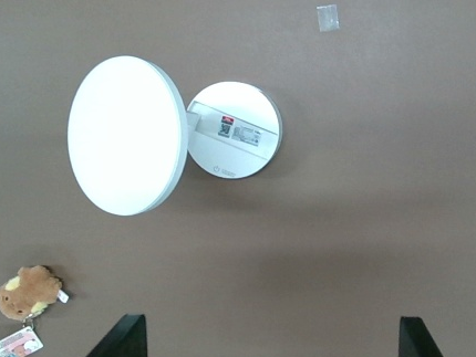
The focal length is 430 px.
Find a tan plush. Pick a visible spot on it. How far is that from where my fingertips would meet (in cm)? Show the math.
Where the fingertips would meet: pixel (274, 325), depth ≈ 16.4 cm
Tan plush: pixel (23, 297), depth ≈ 55.8 cm
Ahead = object depth - fingertip depth = 55.8 - 16.4 = 39.4 cm
Right of the fingertips ≈ -35.4 cm
Down from the fingertips ≈ 11.4 cm
Distance = sqrt(ahead^2 + right^2 + down^2) = sqrt(39.4^2 + (-35.4)^2 + 11.4^2) = 54.2 cm
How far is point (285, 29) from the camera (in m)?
0.527
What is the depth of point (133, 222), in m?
0.571
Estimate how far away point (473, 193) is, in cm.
53.9
